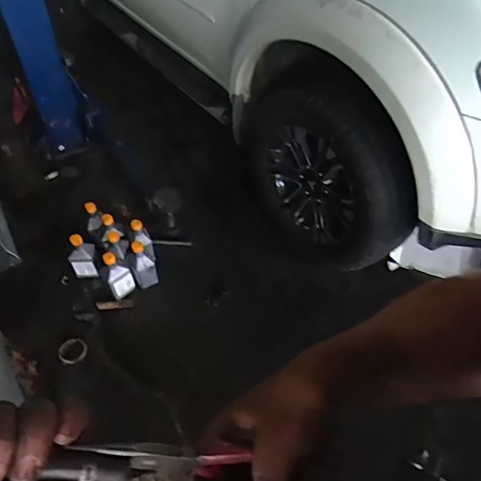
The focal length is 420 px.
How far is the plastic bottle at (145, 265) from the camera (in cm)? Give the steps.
Endpoints: (137, 241), (147, 288)
Physical size ≈ 19.6 cm
Size in pixels = √((147 - 137)² + (288 - 241)²) = 48 px
Distance from the camera = focal length · physical size / size in pixels = 420 · 19.6 / 48 = 171.5 cm
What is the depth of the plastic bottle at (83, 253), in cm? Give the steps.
Endpoints: (77, 233), (84, 278)
Physical size ≈ 18.5 cm
Size in pixels = √((84 - 77)² + (278 - 233)²) = 46 px
Distance from the camera = focal length · physical size / size in pixels = 420 · 18.5 / 46 = 168.9 cm
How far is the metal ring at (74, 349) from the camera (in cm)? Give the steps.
Endpoints: (57, 351), (87, 351)
Physical size ≈ 11.0 cm
Size in pixels = 87 - 57 = 30 px
Distance from the camera = focal length · physical size / size in pixels = 420 · 11.0 / 30 = 154.0 cm
